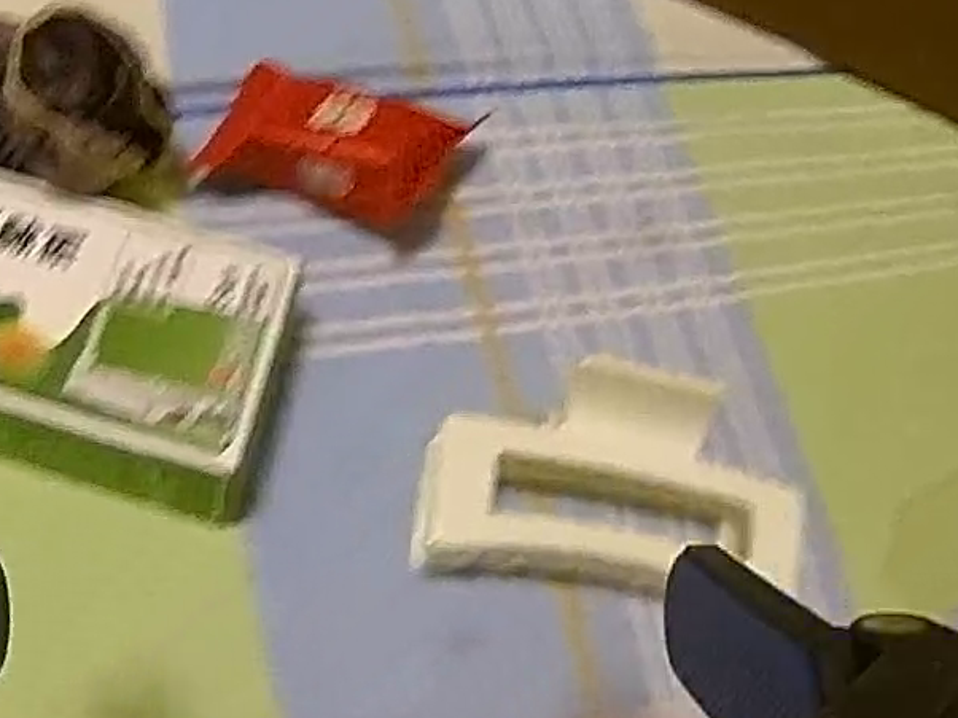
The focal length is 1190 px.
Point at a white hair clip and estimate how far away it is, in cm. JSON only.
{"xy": [588, 492], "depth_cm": 26.8}
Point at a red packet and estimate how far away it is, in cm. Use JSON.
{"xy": [333, 142], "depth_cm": 29.0}
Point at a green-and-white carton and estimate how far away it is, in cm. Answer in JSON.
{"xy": [31, 325], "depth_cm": 25.0}
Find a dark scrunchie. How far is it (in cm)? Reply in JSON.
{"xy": [54, 102], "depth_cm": 26.6}
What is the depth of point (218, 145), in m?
0.301
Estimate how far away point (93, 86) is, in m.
0.271
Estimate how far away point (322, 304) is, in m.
0.297
